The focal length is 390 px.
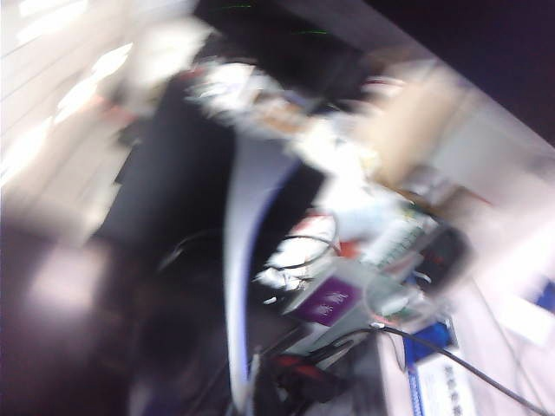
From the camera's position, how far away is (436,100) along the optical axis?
594 millimetres

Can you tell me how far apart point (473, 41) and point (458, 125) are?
252 millimetres

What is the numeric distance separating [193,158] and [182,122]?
6.3 centimetres

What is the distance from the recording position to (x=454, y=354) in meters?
0.543

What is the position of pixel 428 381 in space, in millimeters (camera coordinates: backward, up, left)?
(-555, -242, -202)

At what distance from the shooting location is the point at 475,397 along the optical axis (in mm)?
507

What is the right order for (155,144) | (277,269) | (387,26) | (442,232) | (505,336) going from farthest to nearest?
(277,269), (155,144), (442,232), (505,336), (387,26)

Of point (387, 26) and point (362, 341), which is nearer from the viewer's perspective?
point (387, 26)

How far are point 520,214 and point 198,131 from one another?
524mm

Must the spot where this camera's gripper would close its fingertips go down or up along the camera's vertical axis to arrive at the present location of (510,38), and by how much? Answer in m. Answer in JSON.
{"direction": "up", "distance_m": 0.156}

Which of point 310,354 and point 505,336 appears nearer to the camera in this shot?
point 505,336

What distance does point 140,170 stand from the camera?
702 mm

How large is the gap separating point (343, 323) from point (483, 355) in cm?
23.6

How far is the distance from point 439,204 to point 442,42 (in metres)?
0.418

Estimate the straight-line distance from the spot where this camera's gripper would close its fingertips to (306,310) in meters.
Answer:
0.601

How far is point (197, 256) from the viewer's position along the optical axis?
0.757m

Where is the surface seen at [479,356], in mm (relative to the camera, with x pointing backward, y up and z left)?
(-529, -197, -259)

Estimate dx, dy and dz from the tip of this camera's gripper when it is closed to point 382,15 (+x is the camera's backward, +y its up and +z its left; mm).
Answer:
(-165, 166, -74)

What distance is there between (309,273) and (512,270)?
323 mm

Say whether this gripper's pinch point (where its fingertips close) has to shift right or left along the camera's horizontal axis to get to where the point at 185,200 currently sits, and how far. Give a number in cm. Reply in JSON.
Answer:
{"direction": "left", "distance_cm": 17.3}

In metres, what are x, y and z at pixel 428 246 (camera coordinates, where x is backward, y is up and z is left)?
(-0.644, -0.061, -0.235)

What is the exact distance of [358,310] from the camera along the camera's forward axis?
27.08 inches

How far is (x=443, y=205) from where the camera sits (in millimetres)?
653

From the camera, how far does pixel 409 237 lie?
66.4 cm

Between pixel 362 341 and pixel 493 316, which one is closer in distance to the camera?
pixel 493 316

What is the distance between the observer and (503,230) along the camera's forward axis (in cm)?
58.1

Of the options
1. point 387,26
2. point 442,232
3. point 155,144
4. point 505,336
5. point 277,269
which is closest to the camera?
point 387,26
